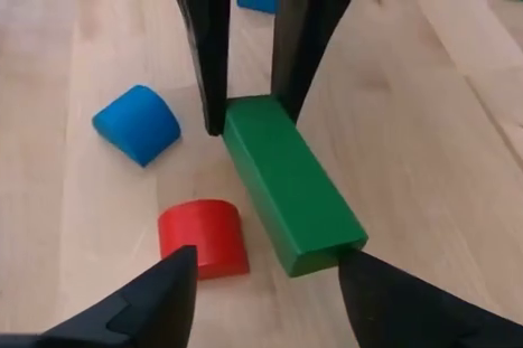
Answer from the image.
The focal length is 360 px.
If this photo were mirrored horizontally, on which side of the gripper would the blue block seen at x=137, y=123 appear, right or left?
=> right
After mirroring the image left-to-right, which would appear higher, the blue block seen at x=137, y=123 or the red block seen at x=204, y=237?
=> the blue block
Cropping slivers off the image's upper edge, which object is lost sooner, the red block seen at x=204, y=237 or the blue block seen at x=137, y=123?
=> the blue block
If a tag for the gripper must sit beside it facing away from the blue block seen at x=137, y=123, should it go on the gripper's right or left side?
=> right
